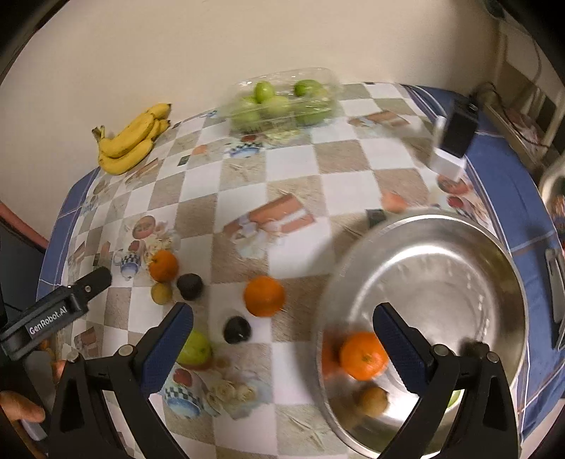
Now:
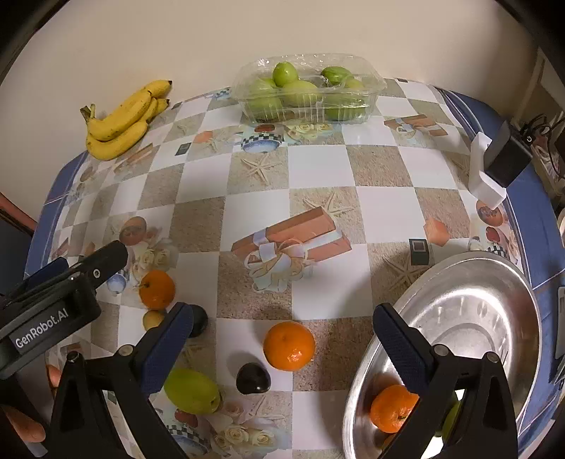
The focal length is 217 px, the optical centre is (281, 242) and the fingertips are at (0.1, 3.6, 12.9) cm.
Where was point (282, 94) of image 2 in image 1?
[260, 108]
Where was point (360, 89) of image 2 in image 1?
[323, 96]
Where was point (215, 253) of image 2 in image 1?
[210, 235]
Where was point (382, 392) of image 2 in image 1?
[348, 339]
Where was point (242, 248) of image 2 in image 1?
[230, 229]
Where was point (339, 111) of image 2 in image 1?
[307, 117]
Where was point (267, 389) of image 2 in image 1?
[249, 338]
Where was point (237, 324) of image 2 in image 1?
[226, 287]
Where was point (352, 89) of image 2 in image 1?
[314, 97]
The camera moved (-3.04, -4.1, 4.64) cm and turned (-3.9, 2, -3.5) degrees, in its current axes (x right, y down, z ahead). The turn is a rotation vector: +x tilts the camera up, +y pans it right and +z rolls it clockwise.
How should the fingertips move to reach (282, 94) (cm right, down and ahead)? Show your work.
In image 1: (260, 108)
Lens distortion: too large to triangulate
Estimated depth ≈ 20.2 cm
Right of the camera ≈ 0.1 cm
Down from the camera ≈ -16.7 cm
Offset = (right, down, depth) − fingertips = (0.1, -16.7, 20.2) − (0.1, 3.6, 12.9) = (0.0, -20.3, 7.3) cm
Is that point where the fingertips would close? no
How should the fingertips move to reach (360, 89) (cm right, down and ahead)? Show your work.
In image 1: (323, 96)
Lens distortion: too large to triangulate
Estimated depth ≈ 18.5 cm
Right of the camera ≈ 8.8 cm
Down from the camera ≈ -17.1 cm
Offset = (right, down, depth) − fingertips = (8.8, -17.1, 18.5) − (0.1, 3.6, 12.9) = (8.7, -20.7, 5.6) cm
Is that point where the fingertips would close? no
